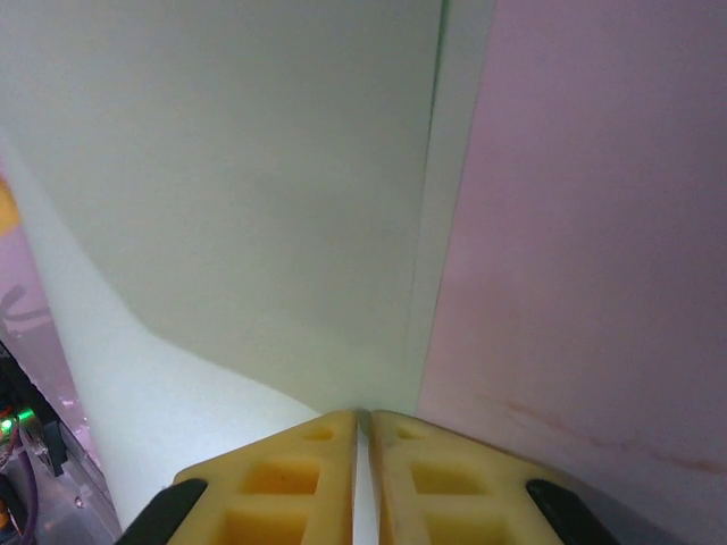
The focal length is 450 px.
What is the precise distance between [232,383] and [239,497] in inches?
2.72

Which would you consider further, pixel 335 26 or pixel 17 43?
pixel 17 43

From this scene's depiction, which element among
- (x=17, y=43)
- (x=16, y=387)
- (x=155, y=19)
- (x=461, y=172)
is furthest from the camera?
(x=16, y=387)

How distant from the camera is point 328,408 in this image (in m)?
0.101

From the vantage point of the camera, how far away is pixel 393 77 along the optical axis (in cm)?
6.5

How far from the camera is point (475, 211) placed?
0.064 metres

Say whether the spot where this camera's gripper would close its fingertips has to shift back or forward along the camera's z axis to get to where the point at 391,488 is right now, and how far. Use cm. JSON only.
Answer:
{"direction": "back", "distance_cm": 3.2}

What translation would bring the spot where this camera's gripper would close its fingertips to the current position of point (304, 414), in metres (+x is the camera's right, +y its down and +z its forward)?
(-0.015, 0.001, 0.014)

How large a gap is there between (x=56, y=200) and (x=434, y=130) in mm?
159

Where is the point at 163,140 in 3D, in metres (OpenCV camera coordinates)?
(-0.048, -0.032, 0.108)

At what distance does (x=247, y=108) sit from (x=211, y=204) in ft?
0.088

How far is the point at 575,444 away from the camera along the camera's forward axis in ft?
0.215

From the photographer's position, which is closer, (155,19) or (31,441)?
(155,19)

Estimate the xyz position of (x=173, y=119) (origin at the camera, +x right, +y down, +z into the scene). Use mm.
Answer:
(-44, -36, 103)

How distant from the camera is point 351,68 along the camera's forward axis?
69 mm

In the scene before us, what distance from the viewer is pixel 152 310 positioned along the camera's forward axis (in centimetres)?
14.3

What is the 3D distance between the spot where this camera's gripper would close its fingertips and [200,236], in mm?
62

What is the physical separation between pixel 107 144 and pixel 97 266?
0.176ft

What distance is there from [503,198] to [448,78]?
1.8 centimetres

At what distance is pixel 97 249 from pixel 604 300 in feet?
0.522

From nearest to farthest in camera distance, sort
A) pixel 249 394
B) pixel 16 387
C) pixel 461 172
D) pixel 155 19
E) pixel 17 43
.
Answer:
1. pixel 461 172
2. pixel 155 19
3. pixel 249 394
4. pixel 17 43
5. pixel 16 387

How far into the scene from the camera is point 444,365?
0.250 feet

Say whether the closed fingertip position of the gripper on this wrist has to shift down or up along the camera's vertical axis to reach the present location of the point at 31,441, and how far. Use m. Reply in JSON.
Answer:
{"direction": "down", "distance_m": 0.101}

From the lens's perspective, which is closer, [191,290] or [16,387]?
[191,290]

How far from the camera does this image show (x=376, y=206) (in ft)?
0.245

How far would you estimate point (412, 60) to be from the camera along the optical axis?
0.205 ft

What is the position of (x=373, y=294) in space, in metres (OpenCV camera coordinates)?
(0.002, 0.004, 0.082)
